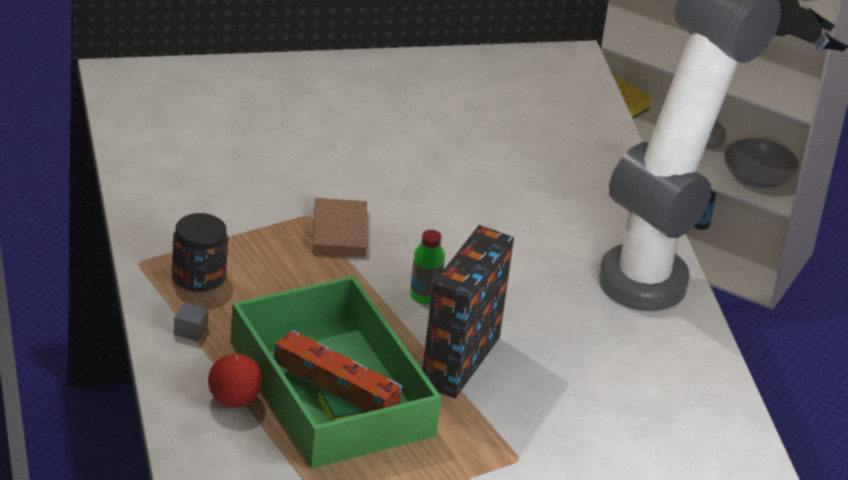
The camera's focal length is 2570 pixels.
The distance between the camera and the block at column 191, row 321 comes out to 384 cm.
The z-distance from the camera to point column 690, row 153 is 389 cm.
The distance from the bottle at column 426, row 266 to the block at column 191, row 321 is 37 cm.
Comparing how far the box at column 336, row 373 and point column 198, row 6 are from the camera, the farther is point column 198, row 6.
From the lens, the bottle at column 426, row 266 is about 394 cm away.
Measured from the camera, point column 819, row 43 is 406 cm away.
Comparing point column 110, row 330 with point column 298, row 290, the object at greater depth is point column 110, row 330.
